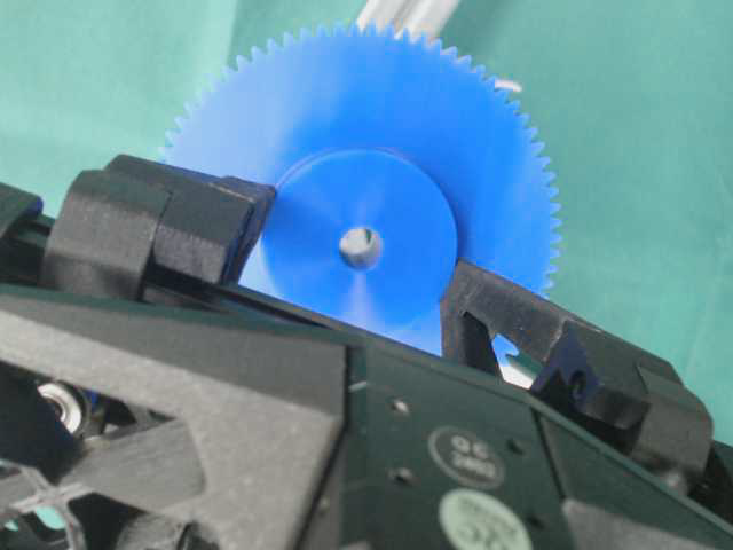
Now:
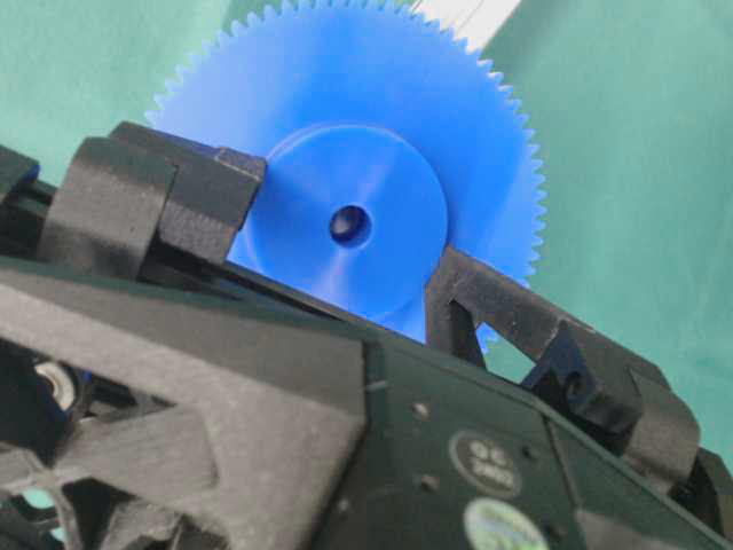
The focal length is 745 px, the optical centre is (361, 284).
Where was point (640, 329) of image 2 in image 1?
[654, 260]
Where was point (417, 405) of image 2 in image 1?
moved
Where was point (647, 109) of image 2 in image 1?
[661, 46]
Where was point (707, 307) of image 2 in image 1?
[721, 237]
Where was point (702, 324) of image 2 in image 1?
[717, 254]
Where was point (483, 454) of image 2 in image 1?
moved
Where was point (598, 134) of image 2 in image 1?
[611, 74]
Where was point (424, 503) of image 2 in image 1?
on the gripper
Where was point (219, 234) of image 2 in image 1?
moved
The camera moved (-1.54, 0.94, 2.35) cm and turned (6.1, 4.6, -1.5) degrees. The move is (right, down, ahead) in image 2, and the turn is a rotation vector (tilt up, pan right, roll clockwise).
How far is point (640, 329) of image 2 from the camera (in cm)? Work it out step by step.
In image 1: (654, 260)
Lens distortion: small
With the camera's turn undone = (654, 260) rotated by (-6.1, -4.6, 1.5) degrees = (587, 346)
Disparity in x = 587 − 640 = -53 px
Pixels from centre = 587 − 361 = 226 px
Depth = (focal length × move right − pixels from centre × move ahead) ÷ disparity = (745 × (-1.54) − 226 × 2.35) ÷ (-53) = (-1147.3 − 531.1) ÷ (-53) = -1678.4 ÷ (-53) = 31.7 cm
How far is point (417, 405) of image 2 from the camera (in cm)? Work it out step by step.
In image 1: it moved, so can't triangulate
Depth ≈ 9.7 cm
